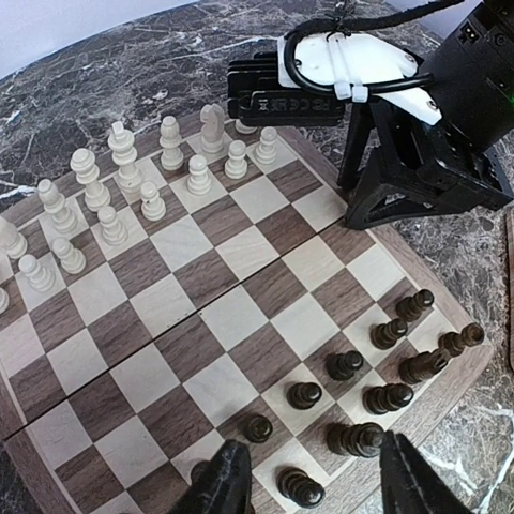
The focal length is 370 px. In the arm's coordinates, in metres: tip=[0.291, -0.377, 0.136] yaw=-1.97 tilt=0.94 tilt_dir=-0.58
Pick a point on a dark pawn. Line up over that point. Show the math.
Dark pawn: pixel (384, 398)
Where the gripper would land: (272, 448)
Error right in the picture ≈ 0.053 m
Error up in the picture ≈ 0.024 m
Picture right, in the arm's axes = (cos(yaw), sin(yaw)) = (cos(-1.97), sin(-1.97)) = (-0.389, -0.921)
Picture up, in the arm's axes = (-sin(yaw), cos(yaw)) = (0.921, -0.389)
Move = error right × picture right + error up × picture up = 0.053 × (-0.389, -0.921) + 0.024 × (0.921, -0.389) = (0.001, -0.058) m
Goal = tip + move = (0.291, -0.377) + (0.001, -0.058) = (0.292, -0.435) m
Distance to move = √(0.001² + (-0.058)²) = 0.058 m
Lined up already (within 0.02 m)? 0.058 ≥ 0.02, so no
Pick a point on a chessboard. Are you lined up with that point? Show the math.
Chessboard: pixel (120, 374)
Where the gripper would land: (272, 448)
Error right in the picture ≈ -0.084 m
Error up in the picture ≈ 0.033 m
Picture right, in the arm's axes = (cos(yaw), sin(yaw)) = (cos(-1.97), sin(-1.97)) = (-0.389, -0.921)
Picture up, in the arm's axes = (-sin(yaw), cos(yaw)) = (0.921, -0.389)
Move = error right × picture right + error up × picture up = -0.084 × (-0.389, -0.921) + 0.033 × (0.921, -0.389) = (0.063, 0.065) m
Goal = tip + move = (0.291, -0.377) + (0.063, 0.065) = (0.354, -0.312) m
Distance to move = √(0.063² + 0.065²) = 0.091 m
Lined up (within 0.02 m)? 0.091 ≥ 0.02, so no
